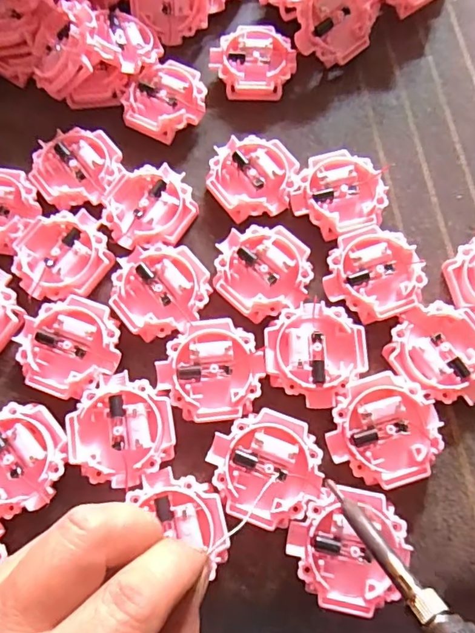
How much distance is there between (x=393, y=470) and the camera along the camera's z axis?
236mm

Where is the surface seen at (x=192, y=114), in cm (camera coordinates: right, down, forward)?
(-2.8, -12.8, 30.6)

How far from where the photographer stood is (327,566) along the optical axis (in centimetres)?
22.3

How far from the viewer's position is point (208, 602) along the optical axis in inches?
9.05

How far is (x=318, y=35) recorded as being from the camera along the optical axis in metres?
0.311

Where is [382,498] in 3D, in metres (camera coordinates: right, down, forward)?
(0.069, 0.087, 0.230)

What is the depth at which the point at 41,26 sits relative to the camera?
308mm

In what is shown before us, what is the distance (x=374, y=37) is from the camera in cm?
33.7

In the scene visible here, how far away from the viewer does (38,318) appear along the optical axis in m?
0.261

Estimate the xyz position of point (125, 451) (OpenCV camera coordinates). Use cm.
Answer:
(-5.5, 6.7, 24.0)

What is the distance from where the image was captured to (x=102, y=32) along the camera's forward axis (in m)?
0.312

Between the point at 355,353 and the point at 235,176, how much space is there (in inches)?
4.98

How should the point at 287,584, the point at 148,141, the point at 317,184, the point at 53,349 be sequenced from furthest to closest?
the point at 148,141 → the point at 317,184 → the point at 53,349 → the point at 287,584

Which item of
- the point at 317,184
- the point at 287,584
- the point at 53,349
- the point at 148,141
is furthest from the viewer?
the point at 148,141

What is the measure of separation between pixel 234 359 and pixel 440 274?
5.14 inches

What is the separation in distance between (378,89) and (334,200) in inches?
3.98

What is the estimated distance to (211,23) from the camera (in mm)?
340

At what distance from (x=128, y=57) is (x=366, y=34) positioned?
0.157 meters

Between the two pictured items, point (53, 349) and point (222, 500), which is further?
point (53, 349)

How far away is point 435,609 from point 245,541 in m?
0.094

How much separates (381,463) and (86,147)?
24.6 centimetres

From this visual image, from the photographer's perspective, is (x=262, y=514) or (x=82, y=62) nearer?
(x=262, y=514)

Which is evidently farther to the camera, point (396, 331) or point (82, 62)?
point (82, 62)
